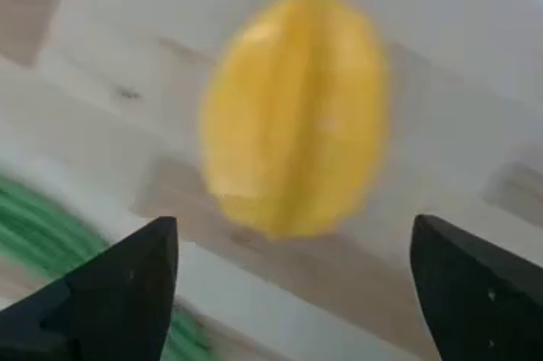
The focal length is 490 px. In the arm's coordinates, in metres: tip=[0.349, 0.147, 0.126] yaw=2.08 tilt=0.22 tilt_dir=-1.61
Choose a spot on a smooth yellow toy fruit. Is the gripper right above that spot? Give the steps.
Smooth yellow toy fruit: at (293, 118)
Spot straight below the gripper: (318, 152)
Gap right in the picture ≈ -0.009 m
Gap up in the picture ≈ 0.013 m
Picture right, in the arm's axes = (cos(yaw), sin(yaw)) = (cos(2.08), sin(2.08)) = (-0.487, 0.873)
Picture up, in the arm's axes = (-sin(yaw), cos(yaw)) = (-0.873, -0.487)
Move = gap right · picture right + gap up · picture up = -0.009 · (-0.487, 0.873) + 0.013 · (-0.873, -0.487) = (-0.007, -0.014) m
New position = tip + move = (0.349, 0.147) + (-0.007, -0.014) = (0.342, 0.133) m
Length of the move = √((-0.007)² + (-0.014)²) = 0.016 m
Lined up (within 0.02 m)? 0.016 < 0.02, so yes
